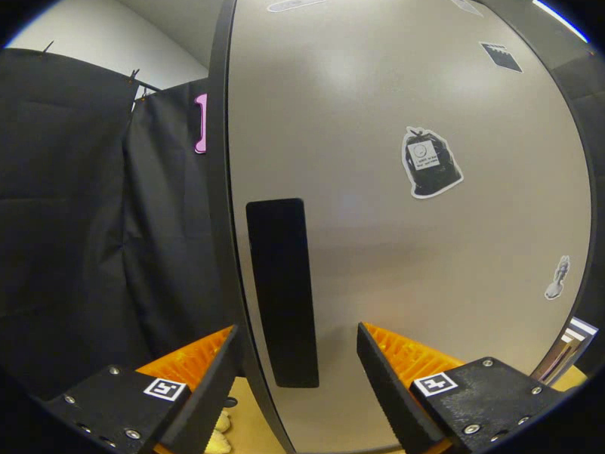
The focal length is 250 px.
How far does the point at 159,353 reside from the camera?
2.931 ft

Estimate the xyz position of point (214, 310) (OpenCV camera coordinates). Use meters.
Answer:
(-0.362, 0.393, 0.922)

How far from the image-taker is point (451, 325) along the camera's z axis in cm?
15.1

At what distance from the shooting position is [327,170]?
0.506 feet

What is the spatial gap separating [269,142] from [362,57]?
0.111 m

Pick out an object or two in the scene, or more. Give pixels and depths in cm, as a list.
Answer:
- black bag (431, 164): 14.7 cm
- grey cabinet door (401, 190): 15.1 cm

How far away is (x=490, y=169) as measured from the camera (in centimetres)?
14.2

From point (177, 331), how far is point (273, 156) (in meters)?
1.106

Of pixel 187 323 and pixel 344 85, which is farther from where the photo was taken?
pixel 187 323

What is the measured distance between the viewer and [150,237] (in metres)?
0.935

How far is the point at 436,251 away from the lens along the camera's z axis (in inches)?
5.91

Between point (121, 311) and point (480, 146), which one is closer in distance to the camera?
point (480, 146)

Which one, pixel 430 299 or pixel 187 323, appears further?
pixel 187 323

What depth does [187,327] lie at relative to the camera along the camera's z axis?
919 mm

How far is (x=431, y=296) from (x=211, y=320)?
3.225 feet

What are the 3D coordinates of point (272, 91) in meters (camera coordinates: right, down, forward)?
(-0.022, -0.112, 0.154)

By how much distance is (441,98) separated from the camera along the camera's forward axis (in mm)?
142

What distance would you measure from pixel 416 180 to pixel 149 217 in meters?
1.092
